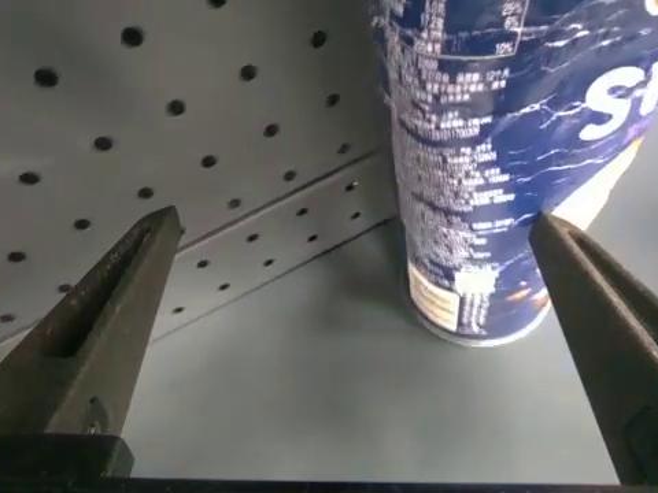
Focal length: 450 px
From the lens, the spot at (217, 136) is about 0.150 metres away.
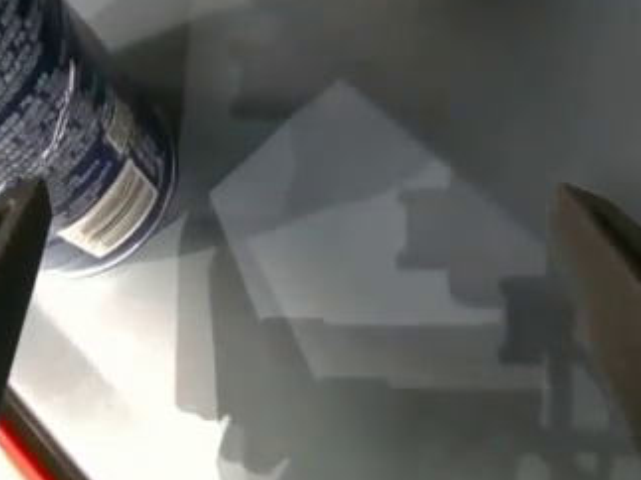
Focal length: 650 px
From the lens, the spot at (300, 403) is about 0.193 metres away.
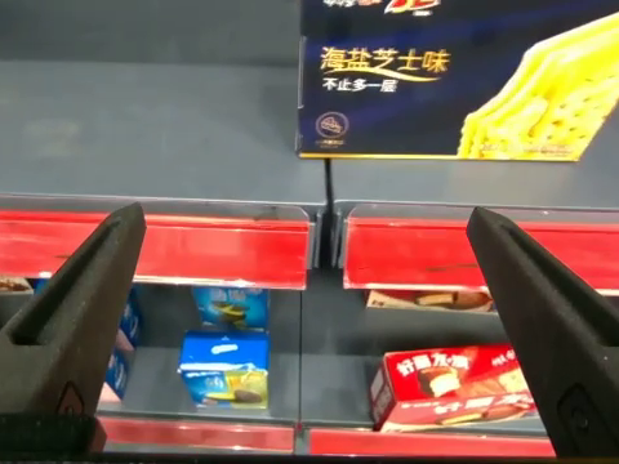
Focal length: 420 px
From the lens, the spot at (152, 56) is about 0.308 metres away.
